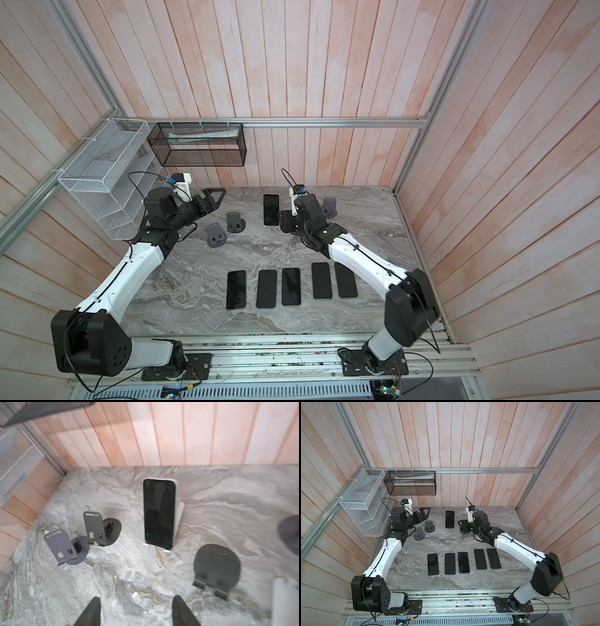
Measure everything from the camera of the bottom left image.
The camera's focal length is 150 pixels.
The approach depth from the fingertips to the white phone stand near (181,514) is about 28 centimeters.
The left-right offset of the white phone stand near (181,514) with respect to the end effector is 12 centimeters right.
